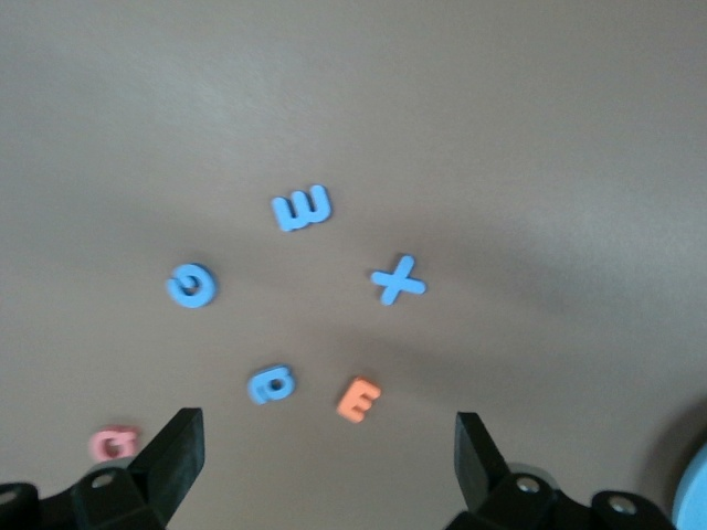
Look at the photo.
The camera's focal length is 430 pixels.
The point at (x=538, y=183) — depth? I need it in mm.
292mm.
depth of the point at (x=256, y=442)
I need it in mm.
340mm.
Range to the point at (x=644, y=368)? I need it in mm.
317mm.
